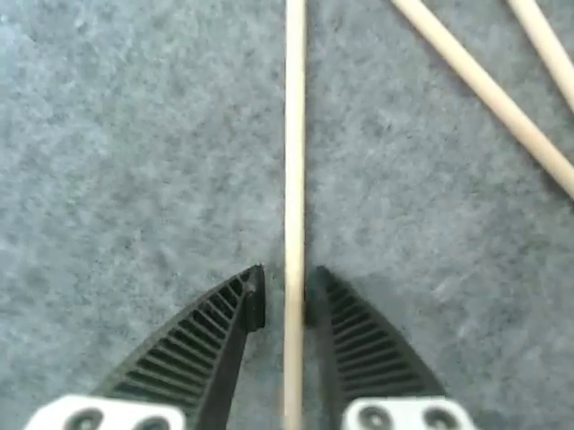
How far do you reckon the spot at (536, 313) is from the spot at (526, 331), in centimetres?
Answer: About 0.6 centimetres
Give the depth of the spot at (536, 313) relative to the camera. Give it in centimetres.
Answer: About 11.8 centimetres
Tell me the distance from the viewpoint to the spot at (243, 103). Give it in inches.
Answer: About 4.9 inches
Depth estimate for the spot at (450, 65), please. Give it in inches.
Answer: About 4.8 inches
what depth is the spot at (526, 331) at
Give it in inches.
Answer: About 4.6 inches
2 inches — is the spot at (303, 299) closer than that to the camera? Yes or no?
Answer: No
